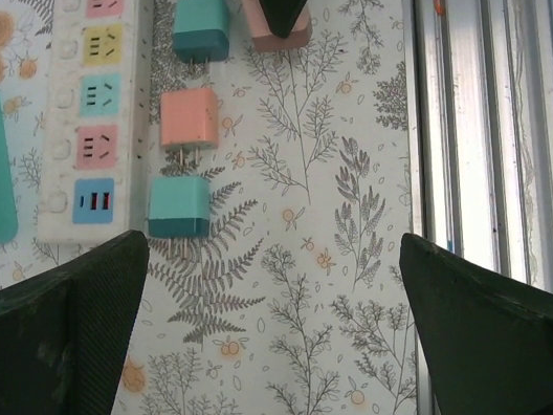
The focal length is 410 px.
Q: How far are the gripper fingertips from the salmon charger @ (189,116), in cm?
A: My estimate: 18.4 cm.
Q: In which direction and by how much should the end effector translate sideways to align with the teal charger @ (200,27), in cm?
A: Probably 5.7 cm to the left.
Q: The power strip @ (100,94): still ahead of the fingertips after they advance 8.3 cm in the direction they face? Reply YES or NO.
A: YES.
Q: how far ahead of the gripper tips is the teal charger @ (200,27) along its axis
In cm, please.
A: Something like 21.7 cm.
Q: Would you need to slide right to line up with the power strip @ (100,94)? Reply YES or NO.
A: NO.
